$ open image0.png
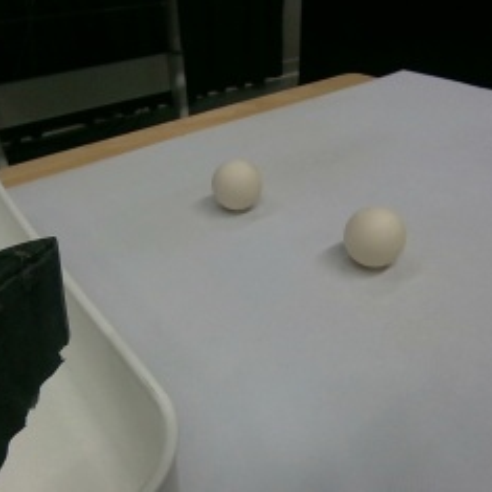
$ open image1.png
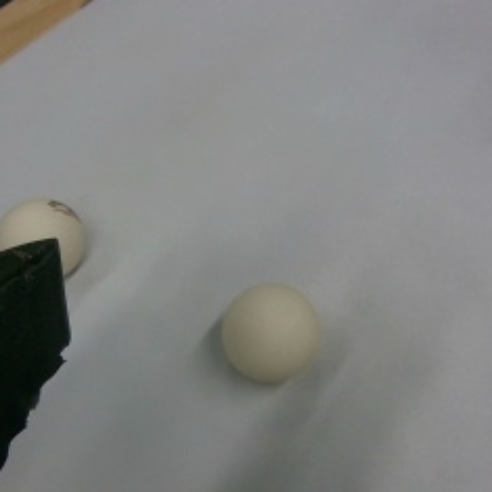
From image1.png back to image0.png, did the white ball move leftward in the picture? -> No.
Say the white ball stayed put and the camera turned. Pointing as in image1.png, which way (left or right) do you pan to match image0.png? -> Left.
